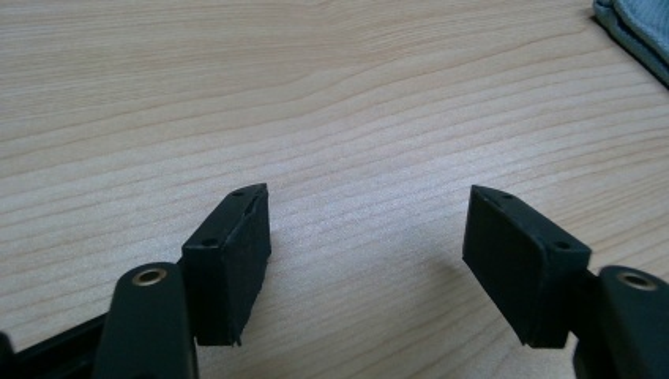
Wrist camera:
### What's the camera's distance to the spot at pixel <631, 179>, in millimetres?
134 millimetres.

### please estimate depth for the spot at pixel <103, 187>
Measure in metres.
0.113 metres.

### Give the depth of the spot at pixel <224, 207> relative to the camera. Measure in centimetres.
7.9 centimetres.

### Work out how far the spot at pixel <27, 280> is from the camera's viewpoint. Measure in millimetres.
97 millimetres.

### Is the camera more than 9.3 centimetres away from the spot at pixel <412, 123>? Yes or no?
Yes.

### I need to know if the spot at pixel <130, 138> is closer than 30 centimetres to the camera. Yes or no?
Yes.

